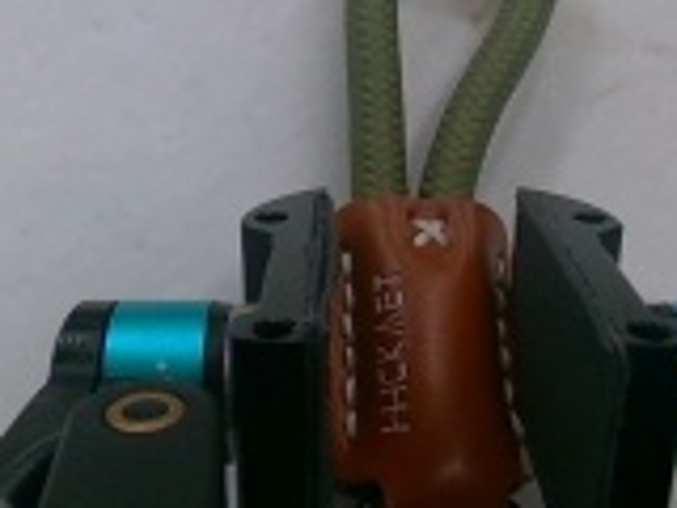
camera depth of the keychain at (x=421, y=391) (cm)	8.6
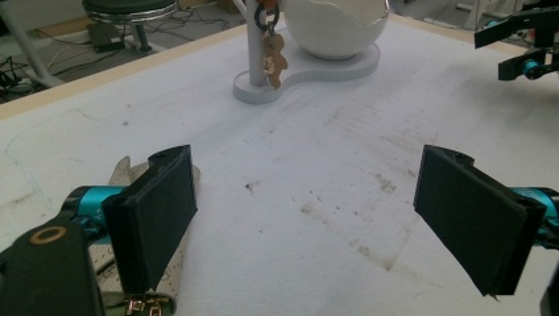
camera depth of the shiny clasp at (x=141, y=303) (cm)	15.2
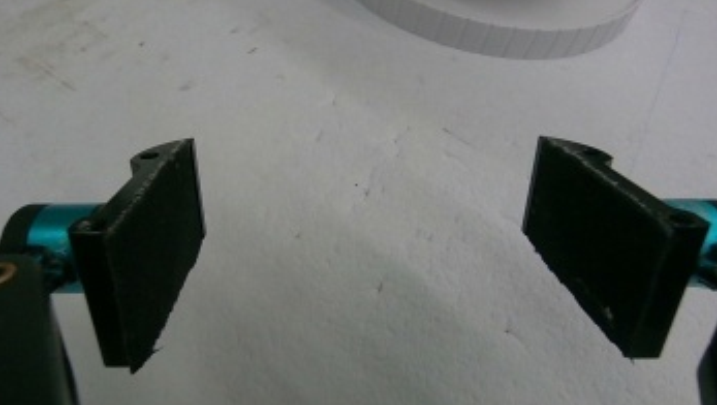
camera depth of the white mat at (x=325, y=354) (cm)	11.7
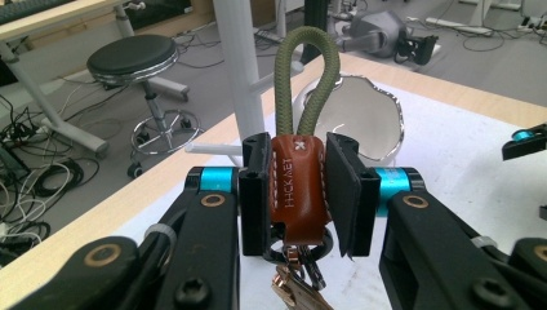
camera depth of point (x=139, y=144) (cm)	138.3
